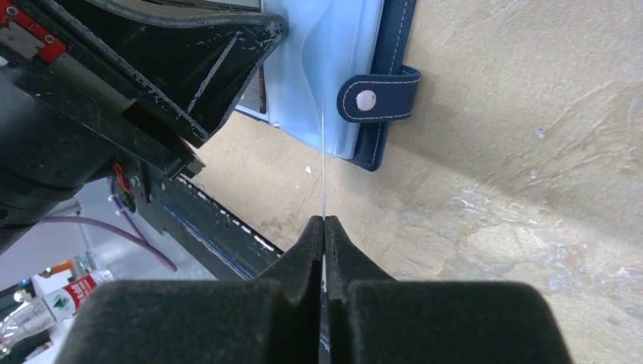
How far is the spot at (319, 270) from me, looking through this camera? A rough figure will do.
90 millimeters

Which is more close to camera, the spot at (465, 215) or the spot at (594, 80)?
the spot at (594, 80)

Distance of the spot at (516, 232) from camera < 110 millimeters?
no

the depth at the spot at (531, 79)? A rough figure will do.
135 millimeters

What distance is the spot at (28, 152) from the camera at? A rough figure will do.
123 millimeters

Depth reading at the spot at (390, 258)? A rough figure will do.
223 millimeters

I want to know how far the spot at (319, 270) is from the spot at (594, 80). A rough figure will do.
125 millimeters

